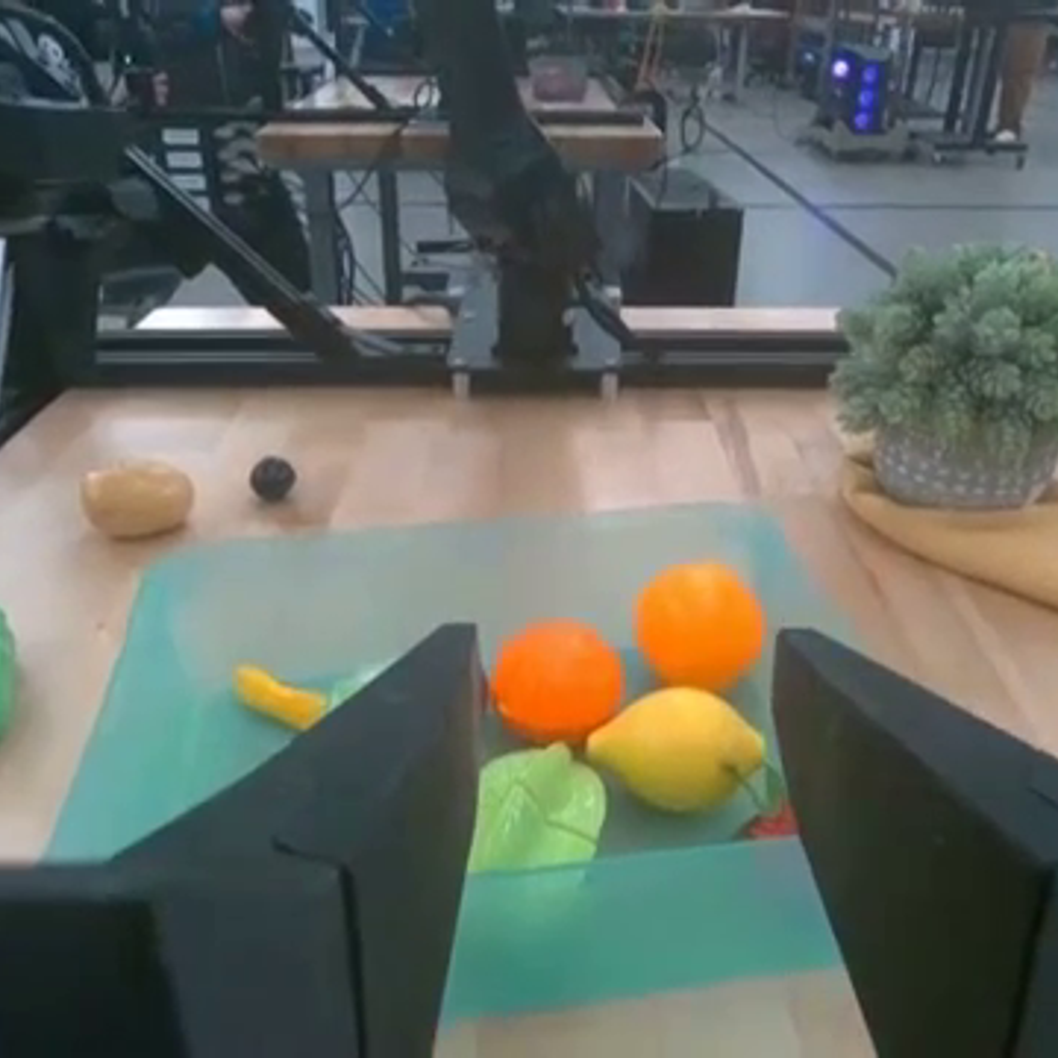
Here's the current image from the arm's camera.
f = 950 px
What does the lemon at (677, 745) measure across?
0.05 meters
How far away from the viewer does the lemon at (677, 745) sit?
0.33 meters
